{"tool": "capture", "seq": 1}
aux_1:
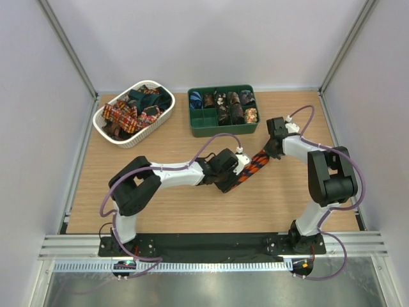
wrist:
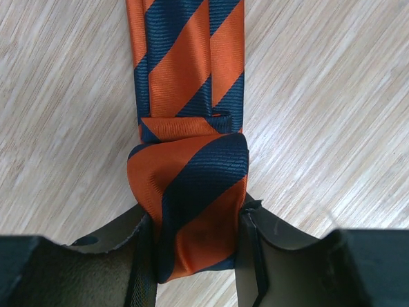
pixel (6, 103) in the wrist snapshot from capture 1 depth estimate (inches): 5.3
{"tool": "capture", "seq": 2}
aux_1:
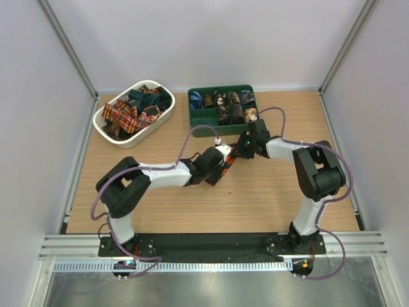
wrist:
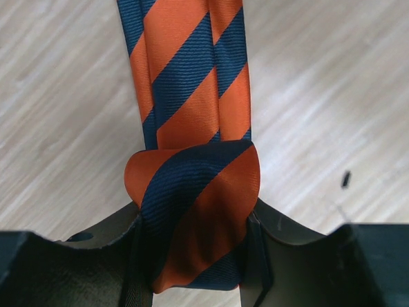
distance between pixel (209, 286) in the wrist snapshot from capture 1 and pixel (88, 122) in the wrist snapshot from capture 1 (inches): 4.9
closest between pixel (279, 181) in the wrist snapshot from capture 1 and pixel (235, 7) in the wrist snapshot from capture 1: pixel (235, 7) in the wrist snapshot from capture 1
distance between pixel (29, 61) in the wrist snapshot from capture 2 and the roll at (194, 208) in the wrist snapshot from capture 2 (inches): 4.8
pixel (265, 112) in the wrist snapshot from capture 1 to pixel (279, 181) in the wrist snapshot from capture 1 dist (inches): 1.6
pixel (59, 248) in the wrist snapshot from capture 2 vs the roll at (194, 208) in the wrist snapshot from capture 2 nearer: pixel (59, 248) in the wrist snapshot from capture 2
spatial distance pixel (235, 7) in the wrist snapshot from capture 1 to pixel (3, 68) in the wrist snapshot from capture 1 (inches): 4.5
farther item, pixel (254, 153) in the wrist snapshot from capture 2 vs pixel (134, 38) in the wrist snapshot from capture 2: pixel (134, 38) in the wrist snapshot from capture 2
